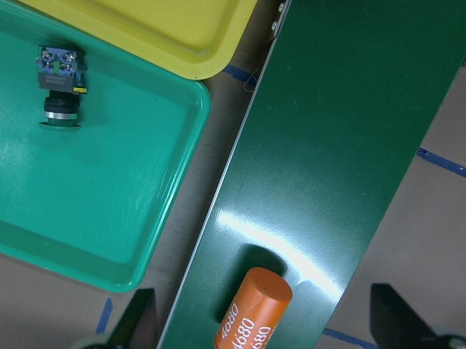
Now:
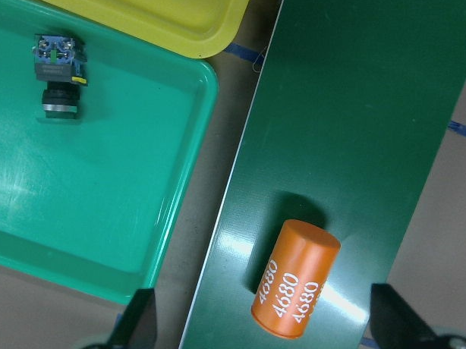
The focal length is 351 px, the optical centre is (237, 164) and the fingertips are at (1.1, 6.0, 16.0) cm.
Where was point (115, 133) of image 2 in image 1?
[112, 138]
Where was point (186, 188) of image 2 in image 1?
[176, 194]
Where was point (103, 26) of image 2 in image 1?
[105, 42]
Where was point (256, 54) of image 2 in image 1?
[248, 75]
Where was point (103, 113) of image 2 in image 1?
[101, 119]
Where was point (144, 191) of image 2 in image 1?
[137, 192]
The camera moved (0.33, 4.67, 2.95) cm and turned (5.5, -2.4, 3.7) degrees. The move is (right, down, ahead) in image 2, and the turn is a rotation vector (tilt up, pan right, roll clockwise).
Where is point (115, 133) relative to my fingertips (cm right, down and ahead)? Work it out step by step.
Same point in image 1: (112, 138)
Lens distortion: small
With the camera's turn undone = (112, 138) rotated by (-5.5, 2.4, -3.7) degrees = (128, 179)
Shift in y = 179 - 133 = 46 px
Pixels from centre = 179 - 164 = 15 px
Depth = (focal length * move down - pixels from centre * move ahead) / shift = (351 * 4.67 - 15 * 2.95) / 46 = (1639.17 - 44.25) / 46 = 1594.92 / 46 = 34.7 cm
Right of the camera = (x - centre x) * depth / focal length = (115 - 237) * 34.7 / 351 = -12.1 cm
Down from the camera = (y - centre y) * depth / focal length = (133 - 164) * 34.7 / 351 = -3.1 cm
Offset = (right, down, depth) - fingertips = (-12.1, -3.1, 34.7) - (1.1, 6.0, 16.0) = (-13.2, -9.1, 18.7) cm
Between the fingers? no
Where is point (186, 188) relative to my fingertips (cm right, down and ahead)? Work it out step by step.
Same point in image 1: (176, 194)
Lens distortion: small
With the camera's turn undone = (176, 194) rotated by (-5.5, 2.4, -3.7) degrees = (193, 231)
Shift in y = 231 - 188 = 43 px
Pixels from centre = 231 - 164 = 67 px
Depth = (focal length * move down - pixels from centre * move ahead) / shift = (351 * 4.67 - 67 * 2.95) / 43 = (1639.17 - 197.65) / 43 = 1441.52 / 43 = 33.5 cm
Right of the camera = (x - centre x) * depth / focal length = (186 - 237) * 33.5 / 351 = -4.9 cm
Down from the camera = (y - centre y) * depth / focal length = (188 - 164) * 33.5 / 351 = 2.3 cm
Offset = (right, down, depth) - fingertips = (-4.9, 2.3, 33.5) - (1.1, 6.0, 16.0) = (-6.0, -3.7, 17.5) cm
Between the fingers? no
